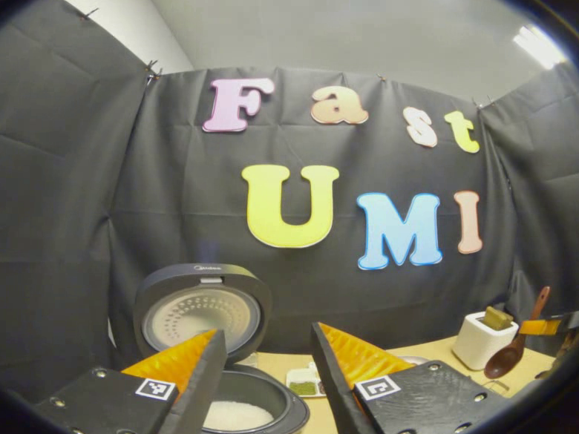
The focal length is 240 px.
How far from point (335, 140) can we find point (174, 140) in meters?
0.673

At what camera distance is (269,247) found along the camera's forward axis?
2.621ft

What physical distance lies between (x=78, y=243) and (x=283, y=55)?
284.6 cm

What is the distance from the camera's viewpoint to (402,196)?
0.868 metres

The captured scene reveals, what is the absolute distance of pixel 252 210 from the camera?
0.811 metres

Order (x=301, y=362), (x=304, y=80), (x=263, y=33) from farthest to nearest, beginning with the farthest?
(x=263, y=33), (x=304, y=80), (x=301, y=362)

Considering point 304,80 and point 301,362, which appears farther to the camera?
point 304,80

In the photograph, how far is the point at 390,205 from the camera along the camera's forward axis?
85.7cm

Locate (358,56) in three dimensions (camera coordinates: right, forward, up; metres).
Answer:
(0.844, 2.013, 2.035)

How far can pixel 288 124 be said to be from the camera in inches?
35.94

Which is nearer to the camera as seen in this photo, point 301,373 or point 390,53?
point 301,373

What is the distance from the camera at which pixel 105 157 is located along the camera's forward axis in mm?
697

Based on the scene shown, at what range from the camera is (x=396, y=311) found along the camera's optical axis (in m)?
0.787

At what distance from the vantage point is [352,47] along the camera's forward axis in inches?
74.09

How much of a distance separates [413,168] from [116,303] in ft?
4.517

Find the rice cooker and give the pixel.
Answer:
(237,395)

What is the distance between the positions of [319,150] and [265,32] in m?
2.151

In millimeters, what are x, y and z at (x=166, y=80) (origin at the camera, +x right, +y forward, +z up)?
(-630, 923, 818)
